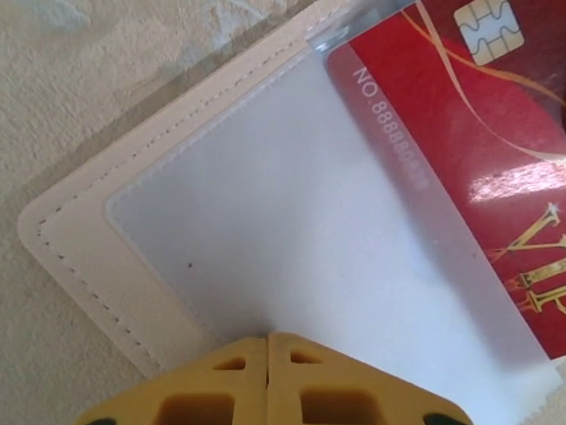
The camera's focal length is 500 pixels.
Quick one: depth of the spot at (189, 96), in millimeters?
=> Around 84 mm
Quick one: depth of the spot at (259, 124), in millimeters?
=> Around 89 mm
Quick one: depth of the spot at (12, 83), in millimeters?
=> Around 75 mm
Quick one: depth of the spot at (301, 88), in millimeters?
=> Around 90 mm
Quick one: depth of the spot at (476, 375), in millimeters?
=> Around 119 mm
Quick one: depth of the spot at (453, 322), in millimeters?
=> Around 111 mm
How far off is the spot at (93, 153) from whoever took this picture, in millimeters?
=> Around 82 mm
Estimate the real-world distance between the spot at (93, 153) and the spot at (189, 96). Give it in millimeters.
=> Around 19 mm
